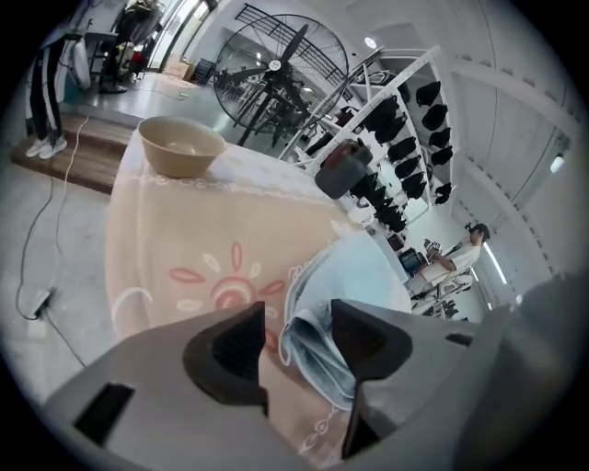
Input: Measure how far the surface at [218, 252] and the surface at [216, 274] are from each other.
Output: About 0.9in.
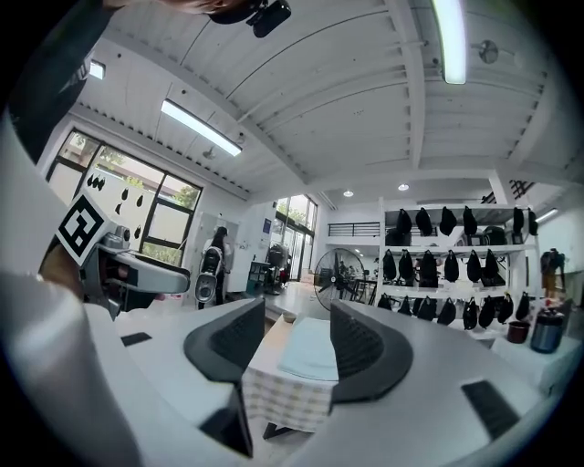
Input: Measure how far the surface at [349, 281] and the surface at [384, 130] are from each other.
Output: About 79.7in.
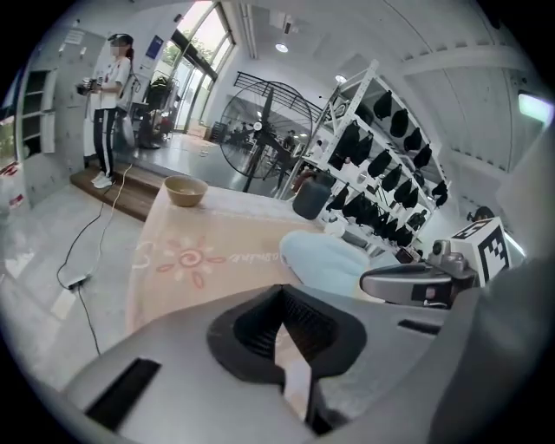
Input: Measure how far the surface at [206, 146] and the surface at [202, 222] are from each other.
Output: About 160.5in.
